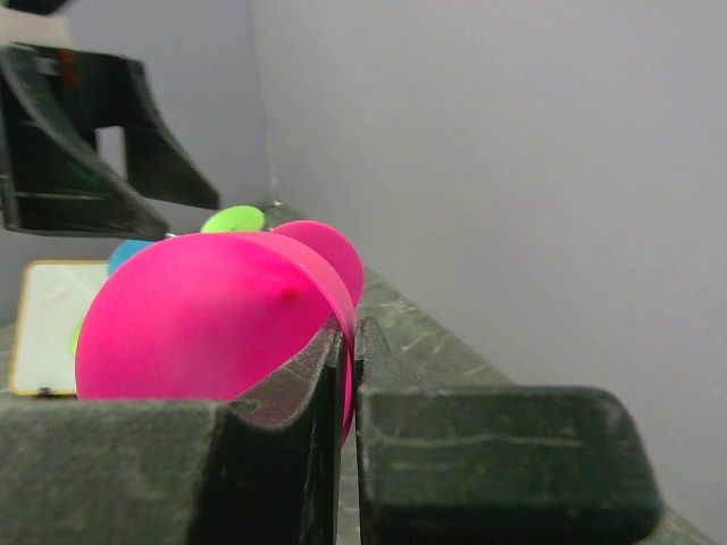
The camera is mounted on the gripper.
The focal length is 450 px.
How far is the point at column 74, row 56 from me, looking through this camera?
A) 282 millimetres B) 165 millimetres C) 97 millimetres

A)

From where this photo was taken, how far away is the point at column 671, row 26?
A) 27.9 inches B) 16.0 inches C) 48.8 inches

B)

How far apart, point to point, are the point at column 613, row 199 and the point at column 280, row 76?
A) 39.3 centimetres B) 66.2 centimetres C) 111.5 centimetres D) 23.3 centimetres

B)

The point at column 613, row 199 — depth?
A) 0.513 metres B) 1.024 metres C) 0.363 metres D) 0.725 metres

A)

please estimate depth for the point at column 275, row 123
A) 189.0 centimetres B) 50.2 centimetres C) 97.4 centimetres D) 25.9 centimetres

C)

